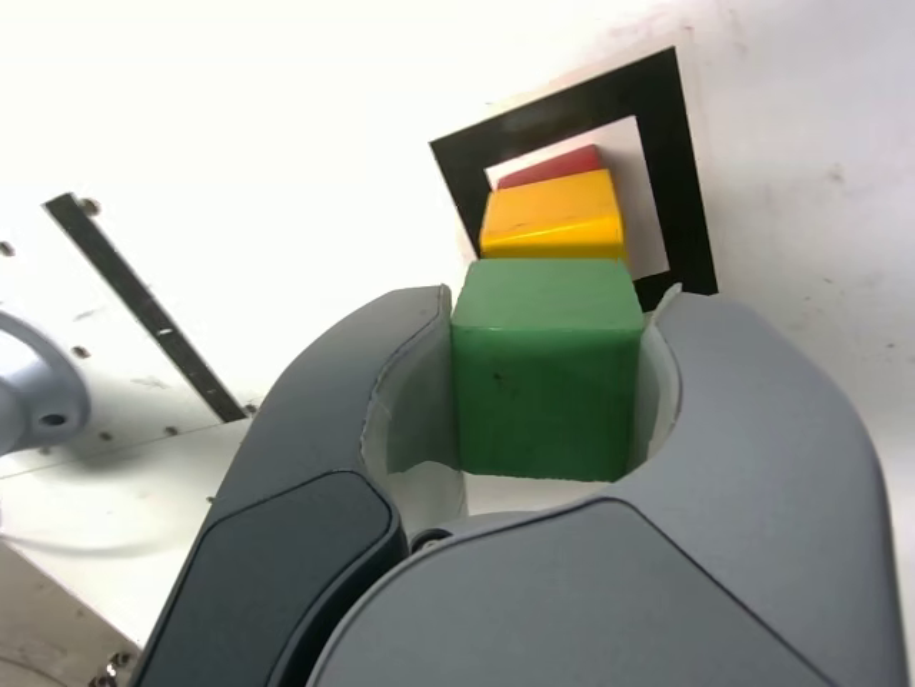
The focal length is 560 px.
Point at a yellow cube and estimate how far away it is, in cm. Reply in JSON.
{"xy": [566, 215], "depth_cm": 16.1}
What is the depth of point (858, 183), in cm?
21.4
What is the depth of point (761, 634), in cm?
4.9
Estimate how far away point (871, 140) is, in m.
0.205
